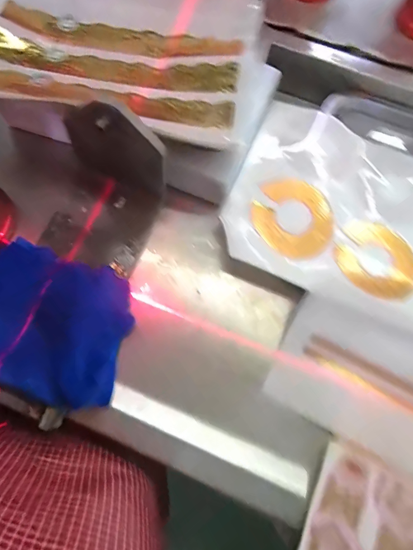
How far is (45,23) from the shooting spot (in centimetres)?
36.2

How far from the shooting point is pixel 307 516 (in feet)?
1.007

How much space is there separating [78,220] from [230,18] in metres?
0.301

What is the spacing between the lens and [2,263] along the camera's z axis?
30.5cm

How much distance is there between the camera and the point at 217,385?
36.1 cm

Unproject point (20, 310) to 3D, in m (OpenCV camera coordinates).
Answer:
(-0.170, 0.030, 0.302)

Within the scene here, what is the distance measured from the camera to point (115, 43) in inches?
14.64

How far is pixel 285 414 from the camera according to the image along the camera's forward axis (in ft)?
1.142

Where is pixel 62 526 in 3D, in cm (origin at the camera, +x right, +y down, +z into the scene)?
(-9.2, 15.5, 22.1)

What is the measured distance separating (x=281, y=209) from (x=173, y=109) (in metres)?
0.156

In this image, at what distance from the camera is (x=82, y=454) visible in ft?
1.040

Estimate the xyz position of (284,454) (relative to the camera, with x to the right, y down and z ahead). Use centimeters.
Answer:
(6.7, 16.1, 33.7)

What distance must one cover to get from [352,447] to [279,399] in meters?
0.070

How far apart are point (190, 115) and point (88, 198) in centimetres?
14.1

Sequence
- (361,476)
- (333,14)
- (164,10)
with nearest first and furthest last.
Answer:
1. (361,476)
2. (164,10)
3. (333,14)

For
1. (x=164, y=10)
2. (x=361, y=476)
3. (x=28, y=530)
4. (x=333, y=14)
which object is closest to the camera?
(x=28, y=530)

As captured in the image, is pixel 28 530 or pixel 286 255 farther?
pixel 286 255

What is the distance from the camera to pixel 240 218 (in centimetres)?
35.3

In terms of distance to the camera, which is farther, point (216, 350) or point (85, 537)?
point (216, 350)

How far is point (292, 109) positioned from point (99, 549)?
1.467ft

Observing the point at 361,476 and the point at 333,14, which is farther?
the point at 333,14

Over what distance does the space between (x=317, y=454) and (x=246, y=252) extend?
19.1 centimetres

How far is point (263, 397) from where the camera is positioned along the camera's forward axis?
1.164 ft
